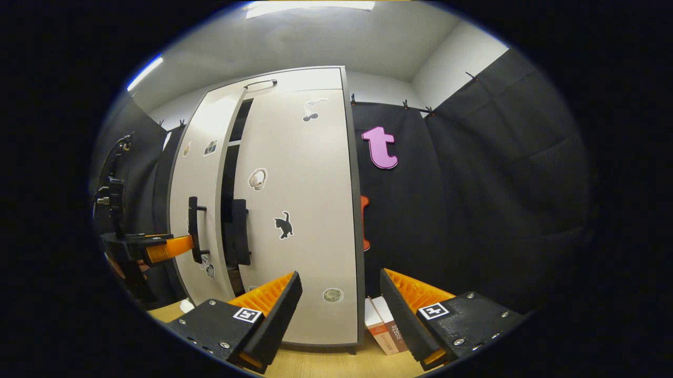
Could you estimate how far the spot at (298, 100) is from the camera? 36.1 cm.
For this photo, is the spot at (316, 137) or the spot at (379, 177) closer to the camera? The spot at (316, 137).
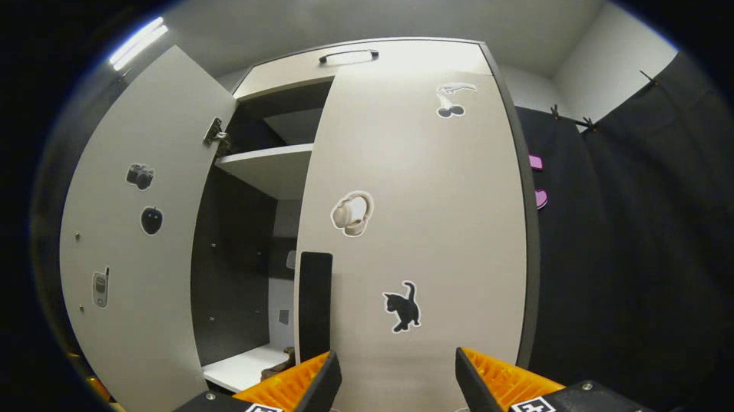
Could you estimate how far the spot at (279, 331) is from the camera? 55.1 cm.
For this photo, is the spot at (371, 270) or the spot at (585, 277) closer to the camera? The spot at (371, 270).
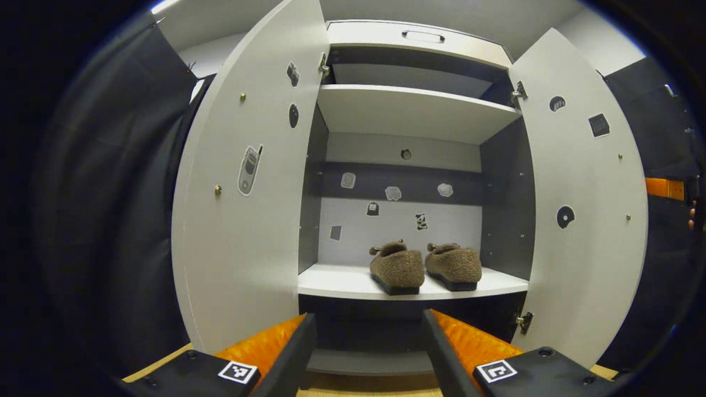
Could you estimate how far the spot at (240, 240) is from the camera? 21.6 cm.
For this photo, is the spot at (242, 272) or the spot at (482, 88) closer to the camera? The spot at (242, 272).
